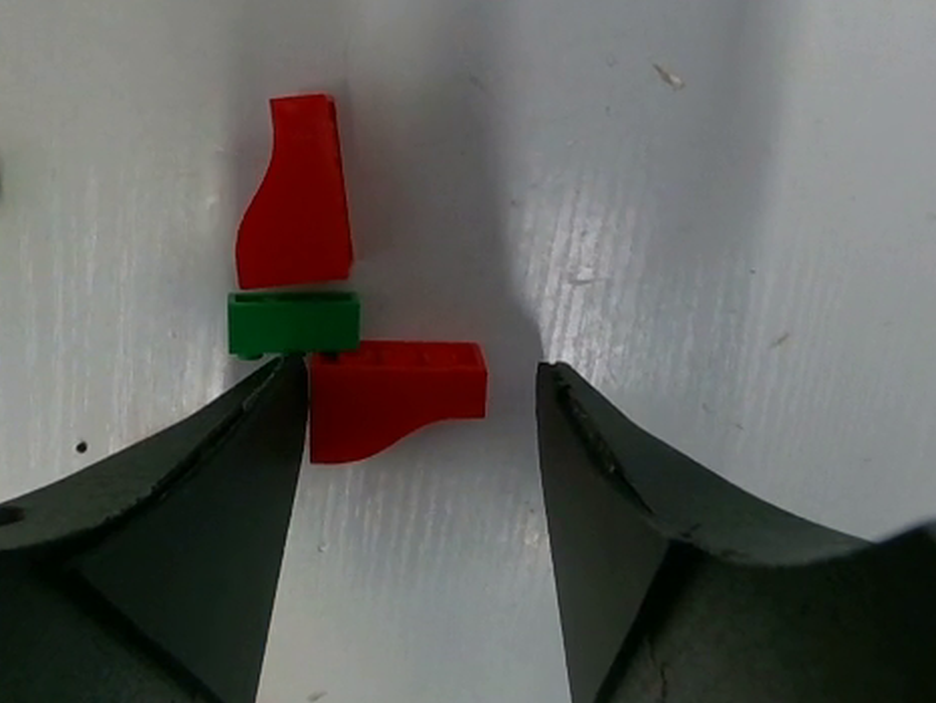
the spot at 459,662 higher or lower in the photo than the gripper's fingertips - lower
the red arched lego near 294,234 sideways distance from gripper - 2.1 centimetres to the left
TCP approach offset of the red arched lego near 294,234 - 1.0 centimetres
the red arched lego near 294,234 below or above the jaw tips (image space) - above
